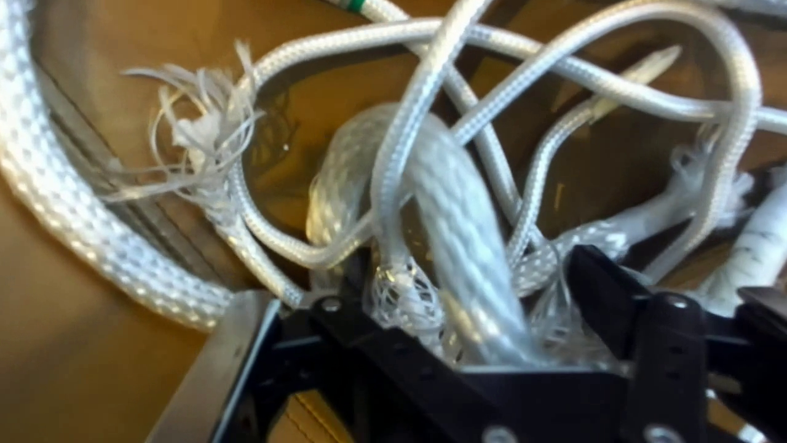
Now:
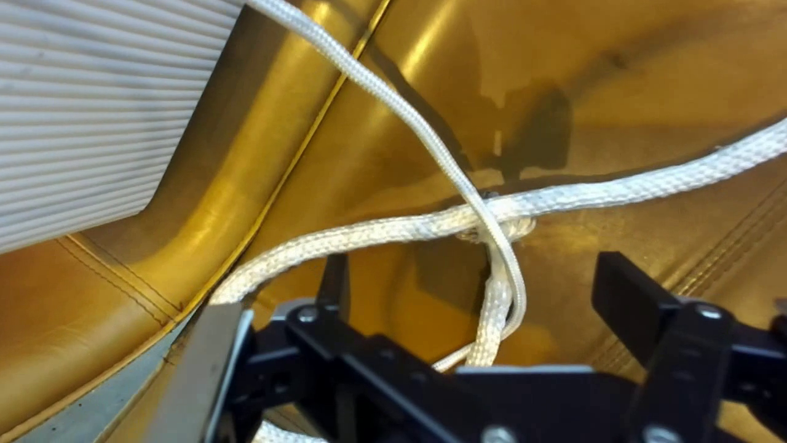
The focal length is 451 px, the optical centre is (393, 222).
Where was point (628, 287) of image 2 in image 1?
on the gripper
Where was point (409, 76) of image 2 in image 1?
out of view
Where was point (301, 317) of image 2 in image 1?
on the gripper
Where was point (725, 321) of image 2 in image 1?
on the gripper
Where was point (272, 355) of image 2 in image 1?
on the gripper
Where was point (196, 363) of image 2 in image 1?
on the gripper
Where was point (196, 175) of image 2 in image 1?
out of view
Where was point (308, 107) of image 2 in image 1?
out of view
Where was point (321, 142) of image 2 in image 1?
out of view
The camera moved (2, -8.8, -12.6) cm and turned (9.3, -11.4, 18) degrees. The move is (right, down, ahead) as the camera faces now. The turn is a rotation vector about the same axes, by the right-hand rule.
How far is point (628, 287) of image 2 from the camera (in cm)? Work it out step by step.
Same point in image 1: it moves with the camera, so can't triangulate
Depth by eye ≈ 13.7 cm
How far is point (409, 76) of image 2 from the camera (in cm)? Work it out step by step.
Same point in image 1: out of view, so can't triangulate
Depth by eye ≈ 24.2 cm
